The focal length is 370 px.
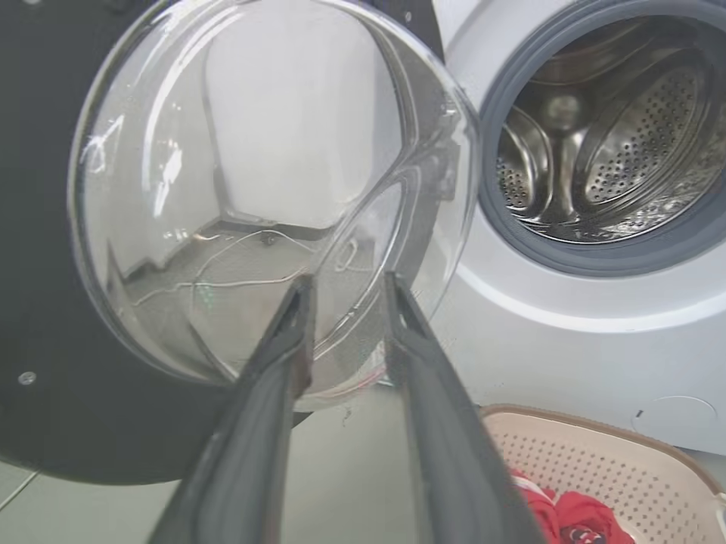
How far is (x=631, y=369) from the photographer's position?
0.553 m

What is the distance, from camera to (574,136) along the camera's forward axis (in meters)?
0.771

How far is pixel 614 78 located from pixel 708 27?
37.4cm

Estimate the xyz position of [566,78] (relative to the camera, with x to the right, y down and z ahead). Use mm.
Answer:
(399, -380, 717)

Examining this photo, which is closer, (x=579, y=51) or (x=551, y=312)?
(x=551, y=312)

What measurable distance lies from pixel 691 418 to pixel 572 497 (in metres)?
0.242

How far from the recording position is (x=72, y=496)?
1.853 feet

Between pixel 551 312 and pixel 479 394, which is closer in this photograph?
pixel 551 312

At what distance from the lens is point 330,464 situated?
0.618 metres

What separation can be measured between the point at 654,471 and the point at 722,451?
23.0 cm

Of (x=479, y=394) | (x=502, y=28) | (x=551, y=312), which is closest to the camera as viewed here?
(x=502, y=28)

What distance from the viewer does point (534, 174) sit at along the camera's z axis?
2.694 ft

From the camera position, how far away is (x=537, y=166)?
2.658ft

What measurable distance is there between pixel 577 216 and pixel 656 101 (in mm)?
263

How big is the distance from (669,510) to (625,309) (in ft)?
0.851

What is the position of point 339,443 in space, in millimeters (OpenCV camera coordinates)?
(-42, 297, 651)

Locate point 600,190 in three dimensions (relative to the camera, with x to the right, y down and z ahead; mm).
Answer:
(517, -178, 810)

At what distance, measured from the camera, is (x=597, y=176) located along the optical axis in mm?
797

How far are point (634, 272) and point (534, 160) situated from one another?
393 millimetres

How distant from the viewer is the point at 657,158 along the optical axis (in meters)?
0.749

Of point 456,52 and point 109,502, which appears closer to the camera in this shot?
point 456,52

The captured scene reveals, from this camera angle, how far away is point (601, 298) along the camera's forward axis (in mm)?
527

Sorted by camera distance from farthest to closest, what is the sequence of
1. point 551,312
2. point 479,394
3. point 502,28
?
point 479,394
point 551,312
point 502,28
